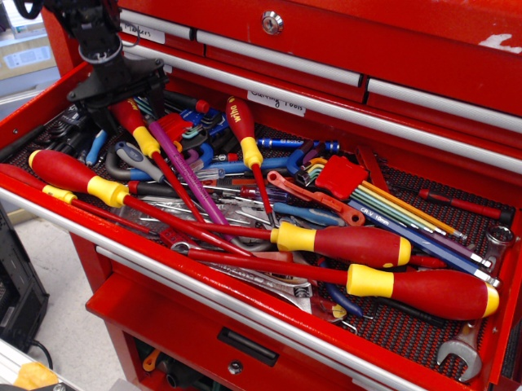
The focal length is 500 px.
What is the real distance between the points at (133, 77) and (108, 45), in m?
0.057
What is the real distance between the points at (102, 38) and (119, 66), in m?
0.040
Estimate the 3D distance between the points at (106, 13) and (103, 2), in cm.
1.2
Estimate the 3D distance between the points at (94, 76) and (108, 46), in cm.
6.7
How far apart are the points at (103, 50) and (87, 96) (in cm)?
6.1
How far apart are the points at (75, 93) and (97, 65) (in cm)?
5.6
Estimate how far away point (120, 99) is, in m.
0.527
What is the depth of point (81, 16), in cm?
43.9
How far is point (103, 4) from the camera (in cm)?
41.3
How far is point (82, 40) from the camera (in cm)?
44.4
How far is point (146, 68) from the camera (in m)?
0.511
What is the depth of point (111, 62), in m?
0.462
